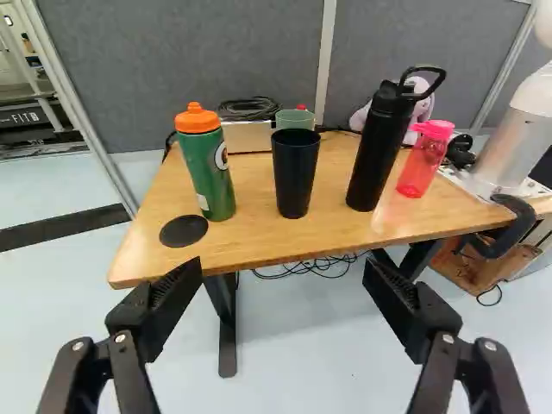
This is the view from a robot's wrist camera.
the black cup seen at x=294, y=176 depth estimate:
375 millimetres
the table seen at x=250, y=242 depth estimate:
401 millimetres
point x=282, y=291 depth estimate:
1087 millimetres
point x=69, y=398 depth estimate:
76 millimetres
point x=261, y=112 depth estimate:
620 millimetres
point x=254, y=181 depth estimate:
569 millimetres
